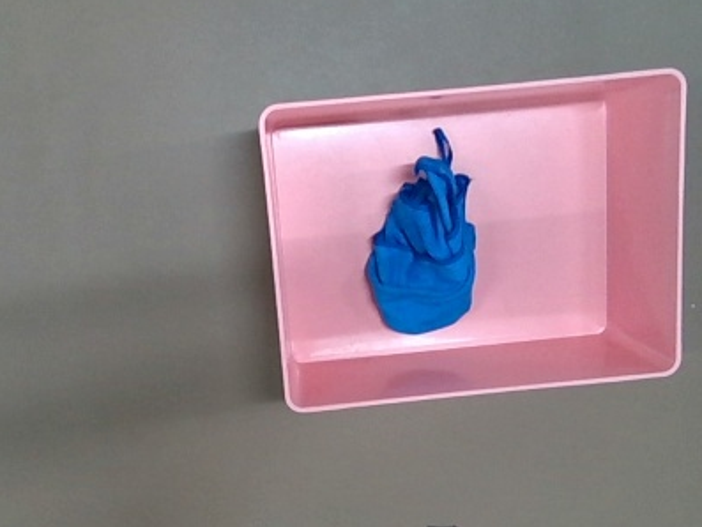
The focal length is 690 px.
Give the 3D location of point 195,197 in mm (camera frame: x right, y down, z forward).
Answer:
(-139, -59, 601)

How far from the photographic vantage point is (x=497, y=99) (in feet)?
2.005

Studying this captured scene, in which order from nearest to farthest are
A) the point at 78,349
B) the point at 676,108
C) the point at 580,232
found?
the point at 676,108, the point at 78,349, the point at 580,232

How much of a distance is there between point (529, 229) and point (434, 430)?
209 mm

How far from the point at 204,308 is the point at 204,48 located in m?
0.228

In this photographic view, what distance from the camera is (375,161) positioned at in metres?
0.618

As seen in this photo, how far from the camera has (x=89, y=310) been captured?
0.603m

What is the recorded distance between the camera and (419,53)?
609 mm

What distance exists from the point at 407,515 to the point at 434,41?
445 millimetres

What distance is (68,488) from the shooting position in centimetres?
62.5

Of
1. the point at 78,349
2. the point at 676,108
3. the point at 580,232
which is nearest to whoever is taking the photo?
the point at 676,108

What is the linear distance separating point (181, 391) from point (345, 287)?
182mm

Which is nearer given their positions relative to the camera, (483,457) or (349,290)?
(349,290)

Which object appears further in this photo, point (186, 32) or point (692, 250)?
point (692, 250)

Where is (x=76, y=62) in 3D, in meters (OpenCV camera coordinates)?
(-0.235, -0.173, 0.570)

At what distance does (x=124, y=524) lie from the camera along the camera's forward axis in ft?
2.094

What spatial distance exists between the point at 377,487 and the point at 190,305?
0.255m

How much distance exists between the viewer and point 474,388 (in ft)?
1.881

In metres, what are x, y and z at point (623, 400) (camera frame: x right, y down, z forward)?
(0.259, 0.133, 0.685)

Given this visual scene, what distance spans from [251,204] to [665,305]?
1.174 feet

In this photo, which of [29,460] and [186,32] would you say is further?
[29,460]

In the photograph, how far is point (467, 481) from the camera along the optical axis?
0.678 meters

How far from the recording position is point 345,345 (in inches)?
25.22
